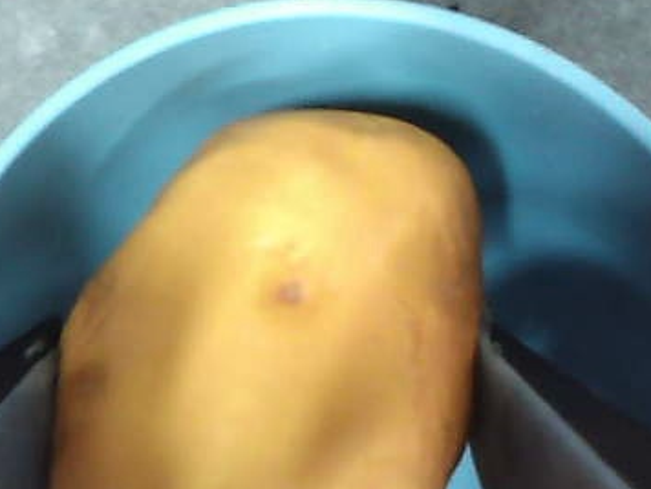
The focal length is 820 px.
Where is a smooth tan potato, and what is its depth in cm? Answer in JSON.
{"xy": [269, 361], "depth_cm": 9.8}
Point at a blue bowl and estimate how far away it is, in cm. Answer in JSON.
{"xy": [622, 270], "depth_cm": 13.1}
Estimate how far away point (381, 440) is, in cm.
9.9
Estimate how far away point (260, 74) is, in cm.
12.7
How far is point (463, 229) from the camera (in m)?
0.12
